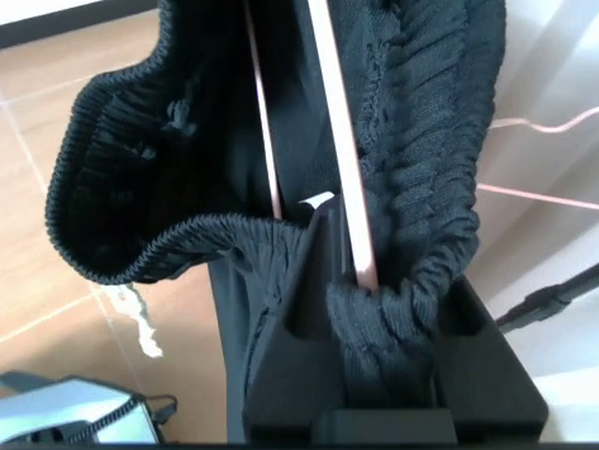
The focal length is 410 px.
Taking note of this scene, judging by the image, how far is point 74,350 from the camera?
1109 millimetres

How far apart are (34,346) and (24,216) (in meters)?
0.393

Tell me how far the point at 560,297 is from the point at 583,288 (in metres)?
0.031

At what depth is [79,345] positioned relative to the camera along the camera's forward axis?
1.116 metres

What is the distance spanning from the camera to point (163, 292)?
1.202 meters

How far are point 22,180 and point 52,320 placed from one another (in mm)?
464

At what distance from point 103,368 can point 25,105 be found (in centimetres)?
93.6

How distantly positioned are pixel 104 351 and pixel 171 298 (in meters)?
0.210

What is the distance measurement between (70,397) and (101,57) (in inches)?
48.21

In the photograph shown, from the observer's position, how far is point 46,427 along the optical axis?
84.7cm

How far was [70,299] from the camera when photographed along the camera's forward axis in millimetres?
1167

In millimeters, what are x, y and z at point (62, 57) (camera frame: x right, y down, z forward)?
(-855, -607, 1558)

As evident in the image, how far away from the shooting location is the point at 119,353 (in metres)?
1.117

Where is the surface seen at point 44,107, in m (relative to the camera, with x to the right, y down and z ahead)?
(-0.852, -0.396, 1.450)

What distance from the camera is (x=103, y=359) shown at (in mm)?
1105

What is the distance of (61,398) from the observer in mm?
874

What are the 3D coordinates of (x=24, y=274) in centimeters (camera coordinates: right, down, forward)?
(-75.2, 13.6, 118.7)

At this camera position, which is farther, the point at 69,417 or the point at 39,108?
the point at 39,108

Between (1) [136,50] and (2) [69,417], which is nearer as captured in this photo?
(2) [69,417]

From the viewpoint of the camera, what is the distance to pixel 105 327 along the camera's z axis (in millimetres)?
1143
